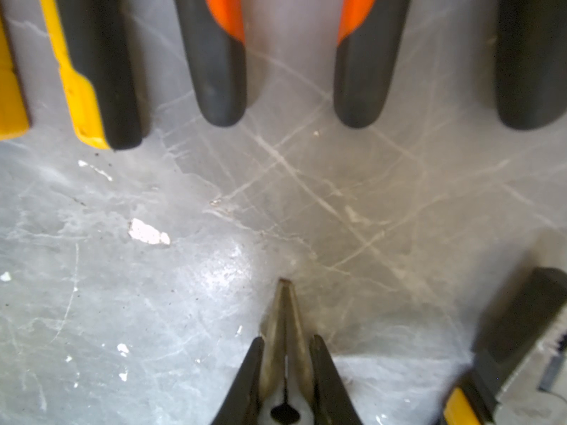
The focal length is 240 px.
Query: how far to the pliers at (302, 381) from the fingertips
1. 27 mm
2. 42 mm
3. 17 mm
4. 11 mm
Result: 1. 27 mm
